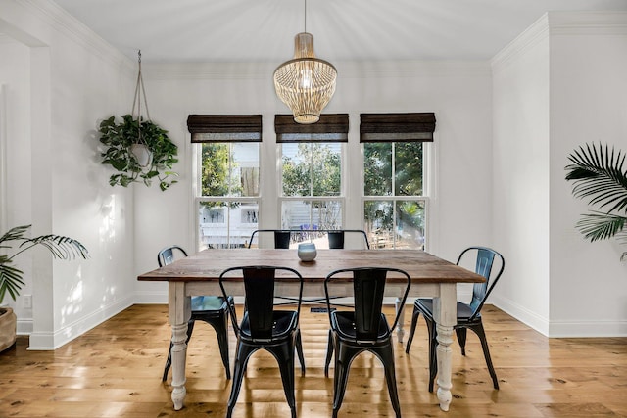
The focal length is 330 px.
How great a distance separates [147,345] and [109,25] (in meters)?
2.89

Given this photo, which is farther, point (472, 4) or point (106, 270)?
point (106, 270)

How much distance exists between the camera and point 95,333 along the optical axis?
304cm

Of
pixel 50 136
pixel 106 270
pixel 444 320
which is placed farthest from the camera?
pixel 106 270

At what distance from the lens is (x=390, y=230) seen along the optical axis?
3900mm

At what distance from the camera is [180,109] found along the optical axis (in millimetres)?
3857

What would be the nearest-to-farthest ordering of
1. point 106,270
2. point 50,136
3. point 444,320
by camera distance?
point 444,320 < point 50,136 < point 106,270

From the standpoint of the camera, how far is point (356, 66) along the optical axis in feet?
12.5

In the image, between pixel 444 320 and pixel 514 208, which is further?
pixel 514 208

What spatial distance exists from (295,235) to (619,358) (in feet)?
9.91

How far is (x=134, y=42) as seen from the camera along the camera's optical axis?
11.0 feet

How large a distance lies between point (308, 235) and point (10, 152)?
9.68 feet

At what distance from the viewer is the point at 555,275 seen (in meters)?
2.94

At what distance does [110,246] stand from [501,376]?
3.70m

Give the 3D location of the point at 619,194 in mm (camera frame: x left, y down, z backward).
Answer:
(-2643, -127, -2846)

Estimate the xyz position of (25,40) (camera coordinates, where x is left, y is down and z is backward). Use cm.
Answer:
(228, -134, -261)

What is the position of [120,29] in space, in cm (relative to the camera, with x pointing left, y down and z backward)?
(182, -169, -311)

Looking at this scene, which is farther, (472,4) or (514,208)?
(514,208)

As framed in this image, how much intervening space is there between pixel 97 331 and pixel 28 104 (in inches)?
85.9

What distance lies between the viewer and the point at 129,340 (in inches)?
113

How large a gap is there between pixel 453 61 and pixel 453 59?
0.11ft

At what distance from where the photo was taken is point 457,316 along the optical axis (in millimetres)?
2135

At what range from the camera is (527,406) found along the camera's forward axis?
1.96 m
